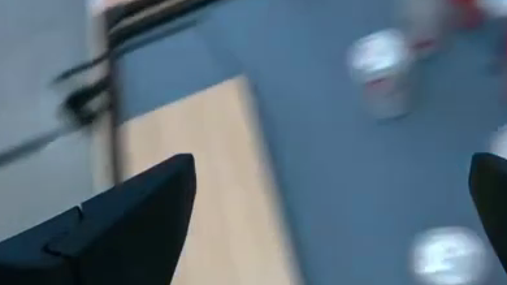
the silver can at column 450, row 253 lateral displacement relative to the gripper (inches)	5 to the right
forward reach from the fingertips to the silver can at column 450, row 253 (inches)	8
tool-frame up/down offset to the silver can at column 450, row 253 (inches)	8 down
